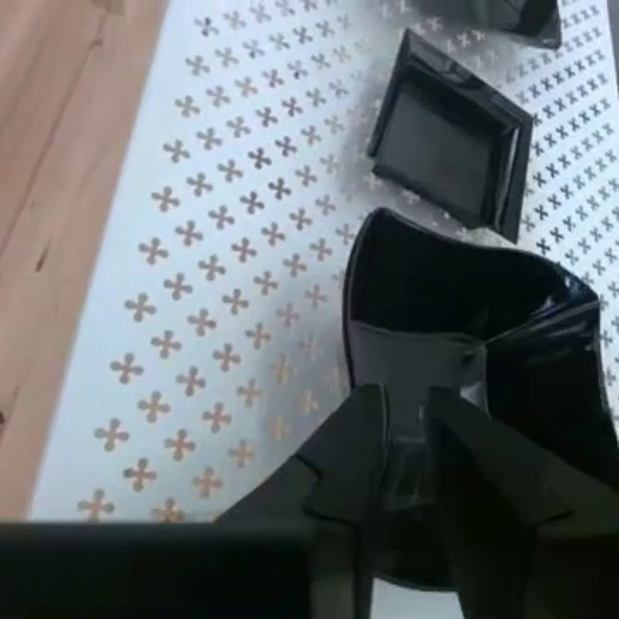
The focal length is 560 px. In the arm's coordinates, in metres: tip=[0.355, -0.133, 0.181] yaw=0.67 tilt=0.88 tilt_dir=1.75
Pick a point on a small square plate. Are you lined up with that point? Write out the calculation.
Small square plate: at (447, 148)
Where the gripper would land if lowered straight down: (295, 444)
Offset right in the picture: about 0.050 m
Offset up in the picture: about 0.110 m
Picture right, in the arm's axes = (cos(yaw), sin(yaw)) = (cos(0.67), sin(0.67)) = (0.784, 0.621)
Picture up, in the arm's axes = (-sin(yaw), cos(yaw)) = (-0.621, 0.784)
Move = offset right * picture right + offset up * picture up = 0.050 * (0.784, 0.621) + 0.110 * (-0.621, 0.784) = (-0.029, 0.117) m
Goal = tip + move = (0.355, -0.133) + (-0.029, 0.117) = (0.326, -0.016) m
Length of the move = sqrt((-0.029)^2 + 0.117^2) = 0.121 m
Lined up (within 0.02 m)? 0.121 >= 0.02, so no
